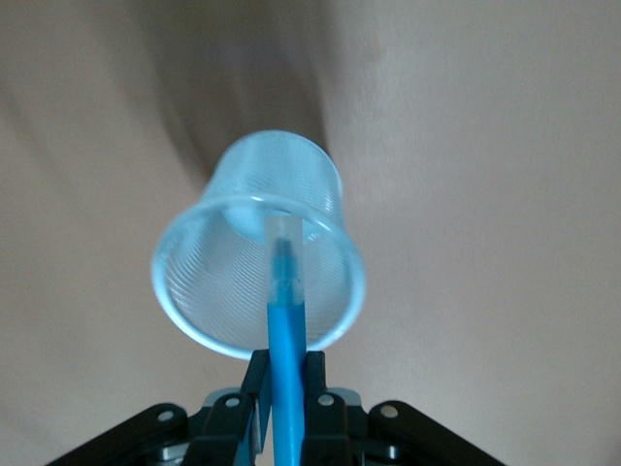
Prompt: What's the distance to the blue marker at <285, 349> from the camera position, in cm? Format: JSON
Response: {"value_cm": 14.3}

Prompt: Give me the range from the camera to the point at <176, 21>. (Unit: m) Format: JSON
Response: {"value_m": 0.186}

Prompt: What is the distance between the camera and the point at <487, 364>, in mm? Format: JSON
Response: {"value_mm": 342}

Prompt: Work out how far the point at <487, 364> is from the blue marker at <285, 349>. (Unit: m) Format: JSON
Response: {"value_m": 0.273}

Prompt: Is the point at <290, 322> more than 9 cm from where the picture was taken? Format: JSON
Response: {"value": true}

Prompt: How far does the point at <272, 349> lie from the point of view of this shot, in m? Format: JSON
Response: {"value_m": 0.146}

